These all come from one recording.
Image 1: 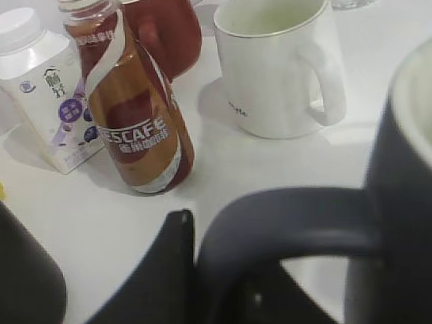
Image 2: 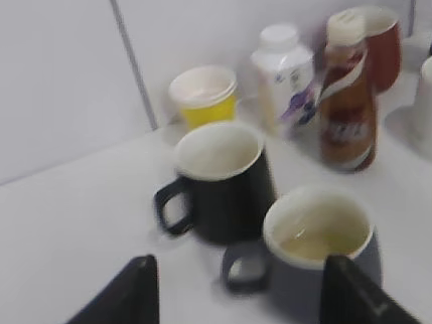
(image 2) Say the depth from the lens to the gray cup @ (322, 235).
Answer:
403 millimetres.
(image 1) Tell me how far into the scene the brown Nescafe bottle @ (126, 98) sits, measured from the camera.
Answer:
302 millimetres.
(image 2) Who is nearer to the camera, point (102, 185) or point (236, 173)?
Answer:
Point (236, 173).
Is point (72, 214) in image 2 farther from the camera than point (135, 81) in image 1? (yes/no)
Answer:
Yes.
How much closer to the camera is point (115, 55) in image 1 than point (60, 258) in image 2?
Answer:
194 millimetres.
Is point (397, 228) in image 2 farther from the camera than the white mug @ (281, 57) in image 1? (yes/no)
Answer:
Yes.
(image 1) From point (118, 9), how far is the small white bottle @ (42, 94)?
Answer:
109 millimetres.
